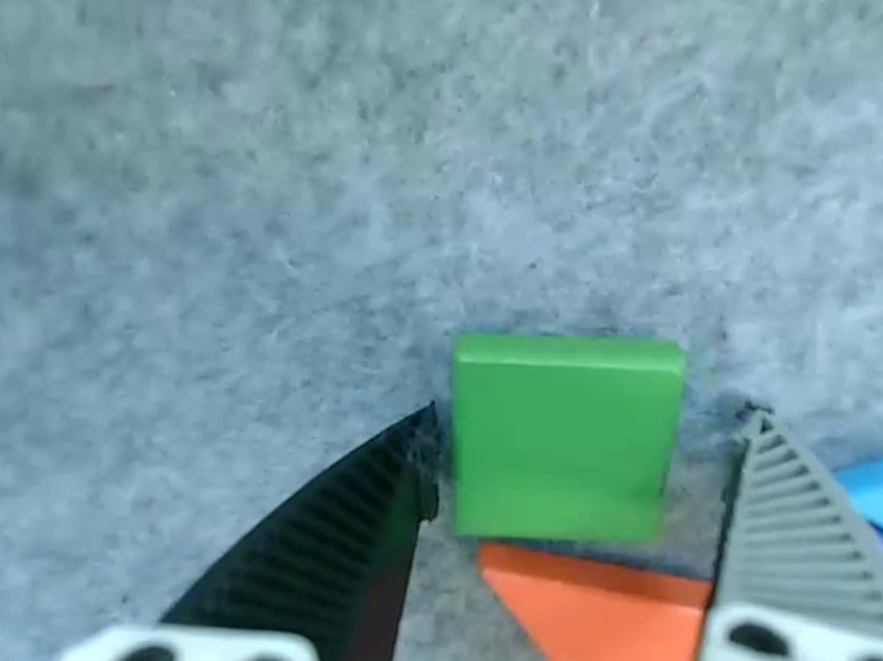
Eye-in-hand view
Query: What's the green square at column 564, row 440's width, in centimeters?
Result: approx. 3.4 centimeters
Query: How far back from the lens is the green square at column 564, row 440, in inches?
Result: approx. 4.3 inches
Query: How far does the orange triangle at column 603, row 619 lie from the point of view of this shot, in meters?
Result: approx. 0.122 meters
